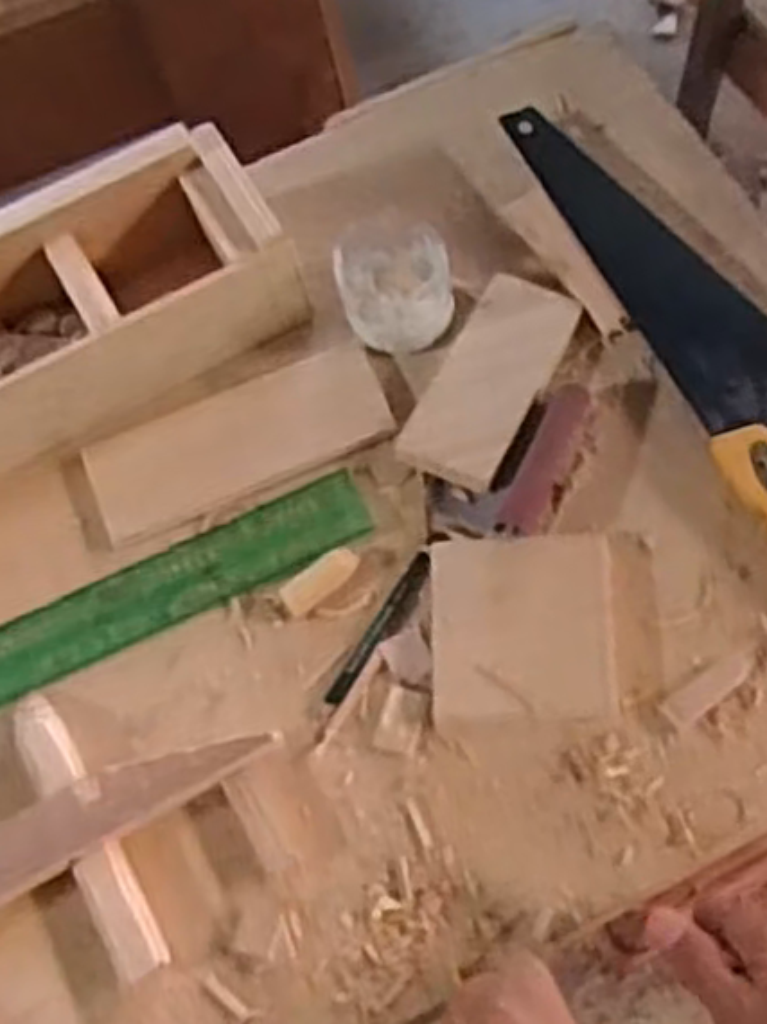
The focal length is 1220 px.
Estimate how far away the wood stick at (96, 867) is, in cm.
60.0
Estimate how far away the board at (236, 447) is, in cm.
69.6
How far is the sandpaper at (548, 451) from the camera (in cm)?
68.7
